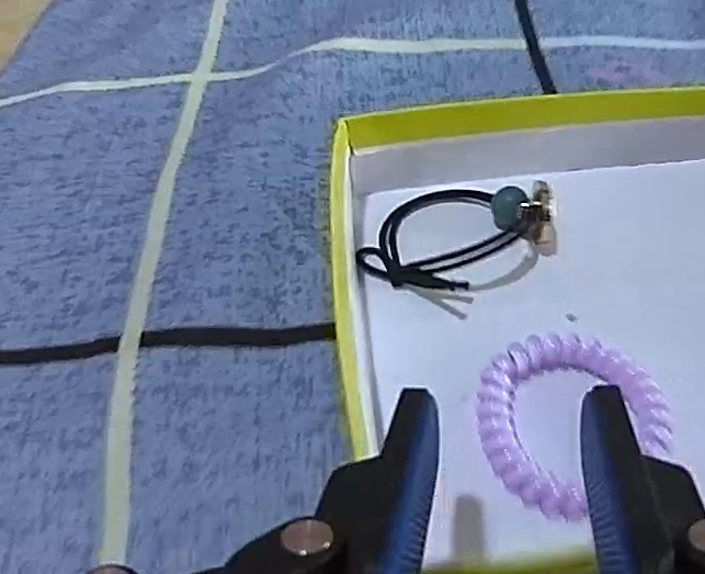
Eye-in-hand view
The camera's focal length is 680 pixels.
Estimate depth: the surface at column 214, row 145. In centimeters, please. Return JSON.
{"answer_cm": 26.7}

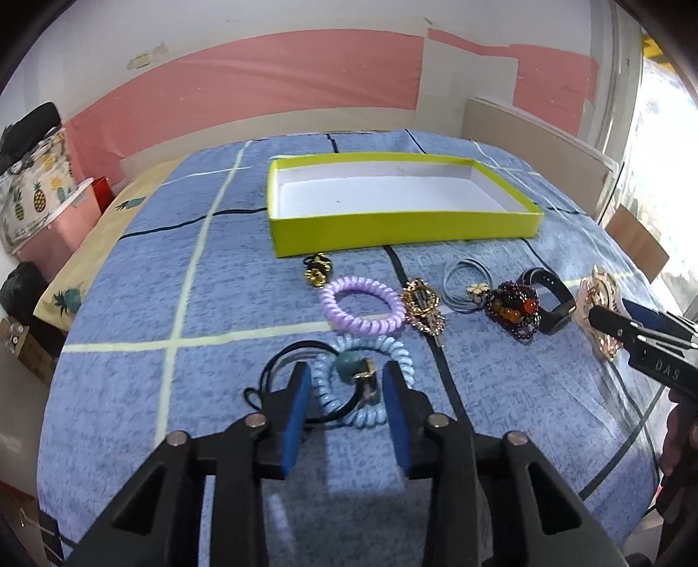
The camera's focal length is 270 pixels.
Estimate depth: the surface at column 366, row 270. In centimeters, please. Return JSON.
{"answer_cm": 19.5}

